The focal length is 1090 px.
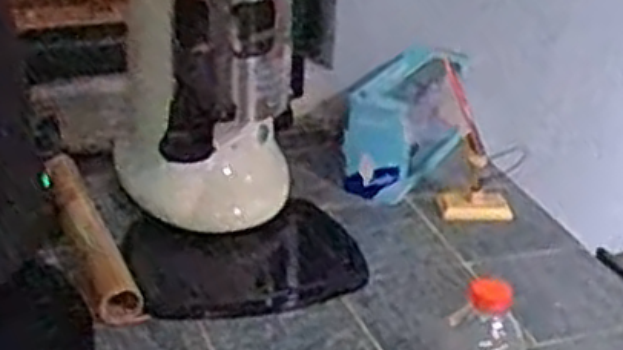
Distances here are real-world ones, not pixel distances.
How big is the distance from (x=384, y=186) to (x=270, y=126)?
0.170 meters

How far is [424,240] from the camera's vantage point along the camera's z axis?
126.7 centimetres

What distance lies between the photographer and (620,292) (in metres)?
1.194

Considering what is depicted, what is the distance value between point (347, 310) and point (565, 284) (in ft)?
0.808

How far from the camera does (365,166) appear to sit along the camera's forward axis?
130.3cm

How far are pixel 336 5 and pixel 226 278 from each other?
471 mm

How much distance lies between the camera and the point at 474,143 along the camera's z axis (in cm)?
127.2

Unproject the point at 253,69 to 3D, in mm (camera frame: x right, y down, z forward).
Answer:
(-58, -106, 1098)

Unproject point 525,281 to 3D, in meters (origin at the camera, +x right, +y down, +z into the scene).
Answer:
(0.229, 0.114, 1.166)

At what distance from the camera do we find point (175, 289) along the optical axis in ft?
4.058

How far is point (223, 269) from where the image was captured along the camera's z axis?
1241mm

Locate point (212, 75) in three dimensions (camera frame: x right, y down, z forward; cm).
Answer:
(-10.0, -10.0, 109.7)

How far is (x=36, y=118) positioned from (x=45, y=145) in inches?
1.52

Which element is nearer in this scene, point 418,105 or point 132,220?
point 132,220

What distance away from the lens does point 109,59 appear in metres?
1.430

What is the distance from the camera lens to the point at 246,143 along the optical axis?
120.7 cm

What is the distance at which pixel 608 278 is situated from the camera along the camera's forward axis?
48.03 inches

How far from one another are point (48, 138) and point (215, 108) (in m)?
0.261

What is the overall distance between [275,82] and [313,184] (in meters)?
0.269
